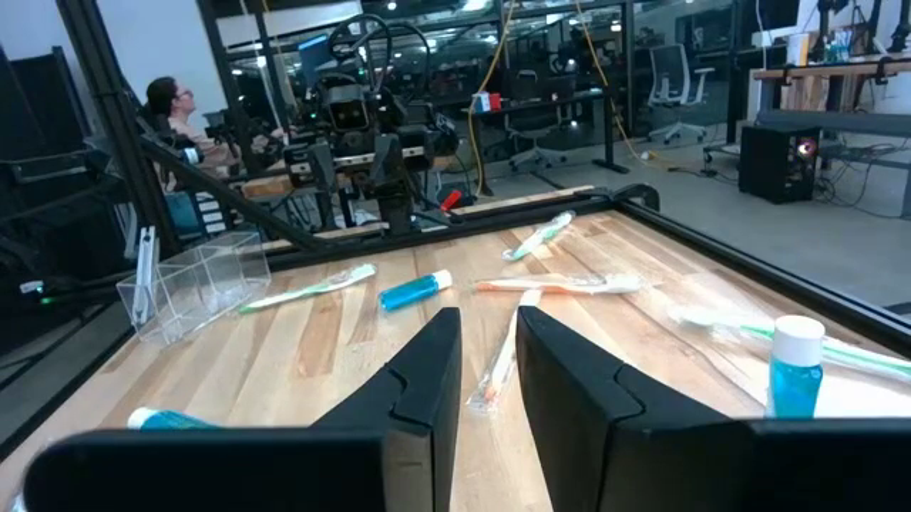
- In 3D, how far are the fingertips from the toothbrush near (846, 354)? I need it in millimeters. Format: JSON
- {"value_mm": 379}
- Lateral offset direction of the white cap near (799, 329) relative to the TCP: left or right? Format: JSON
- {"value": "right"}
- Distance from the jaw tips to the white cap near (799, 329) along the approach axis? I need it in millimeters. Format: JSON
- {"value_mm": 123}
